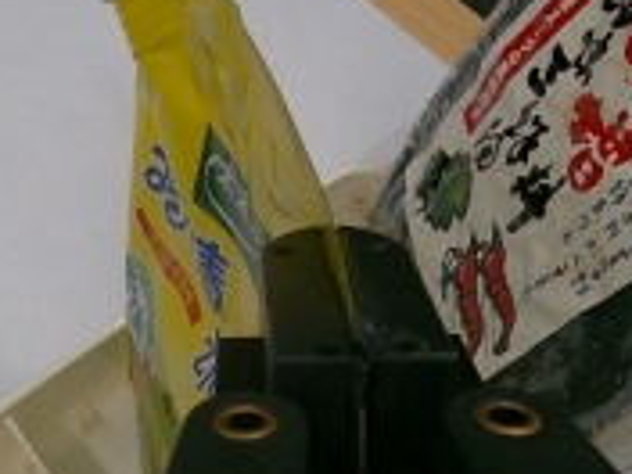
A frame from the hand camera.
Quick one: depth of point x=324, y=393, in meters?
0.077 meters
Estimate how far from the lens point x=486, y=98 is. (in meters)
0.256 meters
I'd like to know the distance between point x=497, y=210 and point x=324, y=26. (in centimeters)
26.0 centimeters
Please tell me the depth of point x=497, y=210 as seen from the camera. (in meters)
0.235 meters
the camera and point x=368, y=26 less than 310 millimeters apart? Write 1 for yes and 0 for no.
0
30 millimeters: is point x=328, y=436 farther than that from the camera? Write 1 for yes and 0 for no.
1
